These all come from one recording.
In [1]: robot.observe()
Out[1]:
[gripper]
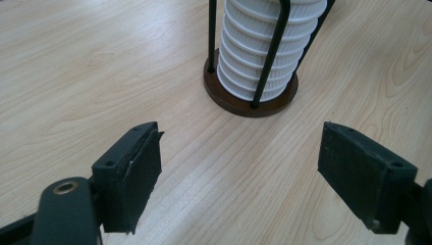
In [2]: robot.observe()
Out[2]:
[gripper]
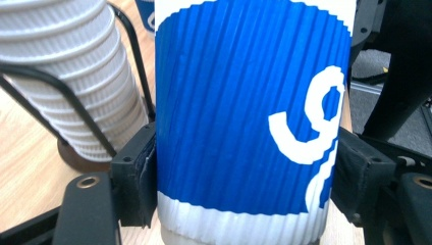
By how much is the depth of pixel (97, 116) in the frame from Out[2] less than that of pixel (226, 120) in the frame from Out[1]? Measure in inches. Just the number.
2.3

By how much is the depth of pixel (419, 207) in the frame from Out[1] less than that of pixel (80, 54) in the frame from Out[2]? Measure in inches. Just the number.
2.9

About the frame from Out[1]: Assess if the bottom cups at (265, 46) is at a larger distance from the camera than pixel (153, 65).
no

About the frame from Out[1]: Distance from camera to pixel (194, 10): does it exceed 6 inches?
yes

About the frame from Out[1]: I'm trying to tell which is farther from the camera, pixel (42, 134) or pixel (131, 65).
pixel (131, 65)

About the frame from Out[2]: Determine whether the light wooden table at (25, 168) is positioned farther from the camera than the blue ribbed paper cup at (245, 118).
yes

